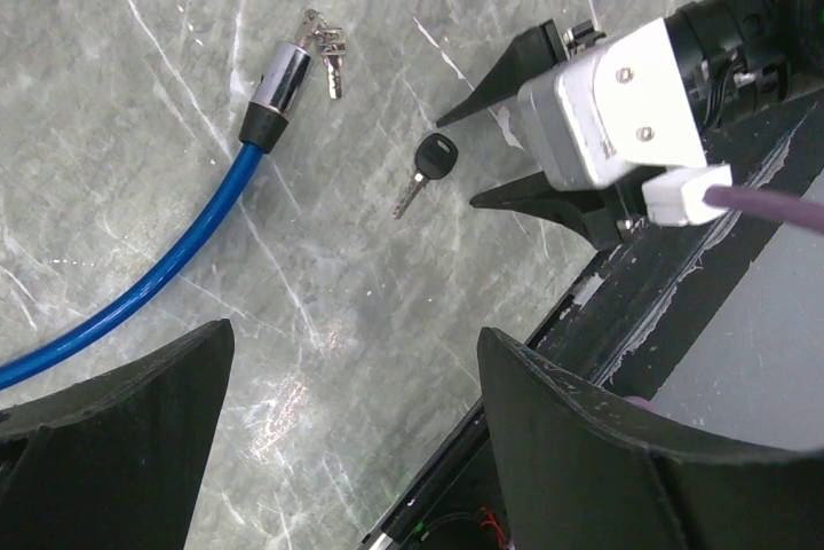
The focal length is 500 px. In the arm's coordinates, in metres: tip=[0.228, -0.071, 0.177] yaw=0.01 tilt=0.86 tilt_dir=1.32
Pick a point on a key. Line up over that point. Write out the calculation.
Key: pixel (435, 159)
Going straight down, the gripper lands at: (289, 286)
Offset right in the picture ≈ 0.095 m
Offset up in the picture ≈ 0.083 m
Picture right, in the arm's axes = (cos(yaw), sin(yaw)) = (cos(0.01), sin(0.01)) = (1.000, 0.010)
Picture up, in the arm's axes = (-sin(yaw), cos(yaw)) = (-0.010, 1.000)
Move = offset right × picture right + offset up × picture up = 0.095 × (1.000, 0.010) + 0.083 × (-0.010, 1.000) = (0.094, 0.084) m
Target = tip + move = (0.228, -0.071) + (0.094, 0.084) = (0.322, 0.013) m
Distance to move = √(0.094² + 0.084²) = 0.126 m
Lined up already (within 0.02 m)? 0.126 ≥ 0.02, so no
